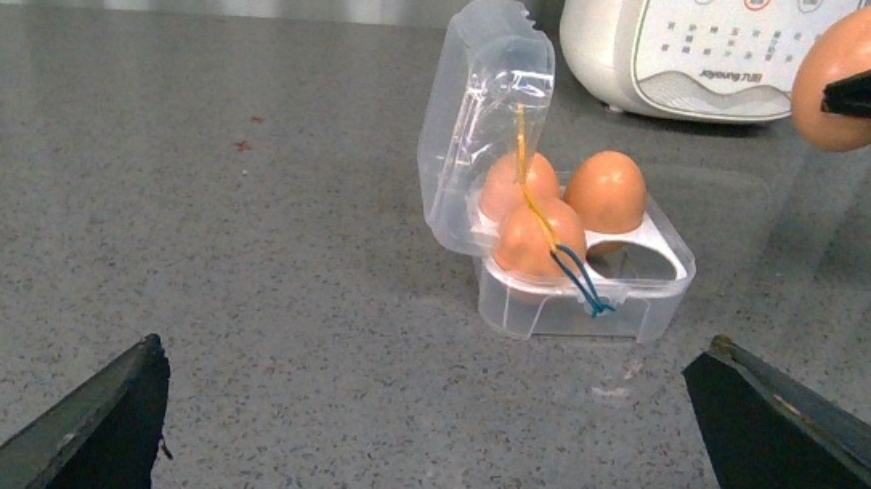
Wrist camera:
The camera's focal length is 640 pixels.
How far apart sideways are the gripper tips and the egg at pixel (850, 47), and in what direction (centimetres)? 19.6 centimetres to the right
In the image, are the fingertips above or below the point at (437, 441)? above
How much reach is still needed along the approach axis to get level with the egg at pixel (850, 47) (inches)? 7.6 inches
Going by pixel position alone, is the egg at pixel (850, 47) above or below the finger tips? above
